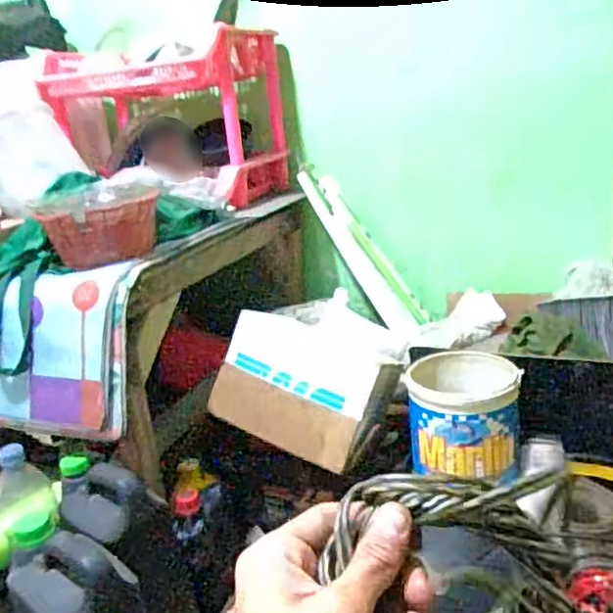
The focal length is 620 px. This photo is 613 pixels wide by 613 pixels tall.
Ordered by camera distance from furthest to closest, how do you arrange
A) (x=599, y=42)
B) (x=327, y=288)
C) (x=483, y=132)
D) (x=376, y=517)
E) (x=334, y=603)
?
(x=327, y=288) > (x=483, y=132) > (x=599, y=42) > (x=376, y=517) > (x=334, y=603)

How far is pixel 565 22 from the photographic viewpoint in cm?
123.4

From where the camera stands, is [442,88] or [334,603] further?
[442,88]

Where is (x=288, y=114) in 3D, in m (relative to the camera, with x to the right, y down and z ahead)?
(-0.041, -0.441, 1.419)

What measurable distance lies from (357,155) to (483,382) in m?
0.64

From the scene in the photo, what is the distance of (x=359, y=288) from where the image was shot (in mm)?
1442

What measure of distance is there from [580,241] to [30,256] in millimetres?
1066

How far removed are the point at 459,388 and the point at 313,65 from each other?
2.595ft

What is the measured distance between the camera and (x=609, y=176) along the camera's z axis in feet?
4.18

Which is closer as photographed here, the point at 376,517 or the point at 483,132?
the point at 376,517

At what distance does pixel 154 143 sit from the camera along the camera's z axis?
149.1cm

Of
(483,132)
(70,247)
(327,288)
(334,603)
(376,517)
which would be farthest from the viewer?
(327,288)

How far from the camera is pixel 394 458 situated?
1125 millimetres

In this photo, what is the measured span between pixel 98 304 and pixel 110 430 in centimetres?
18.5

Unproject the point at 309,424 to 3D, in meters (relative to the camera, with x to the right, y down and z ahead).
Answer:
(0.006, 0.192, 1.007)

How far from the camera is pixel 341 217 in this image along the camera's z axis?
1373 millimetres

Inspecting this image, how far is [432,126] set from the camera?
1398 mm

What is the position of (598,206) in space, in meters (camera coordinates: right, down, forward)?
(0.607, -0.208, 1.286)

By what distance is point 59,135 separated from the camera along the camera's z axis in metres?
1.22

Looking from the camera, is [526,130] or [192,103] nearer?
[526,130]

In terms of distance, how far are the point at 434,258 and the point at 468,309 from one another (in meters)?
0.15

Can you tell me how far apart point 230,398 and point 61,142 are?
24.61 inches

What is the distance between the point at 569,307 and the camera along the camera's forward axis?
45.82 inches
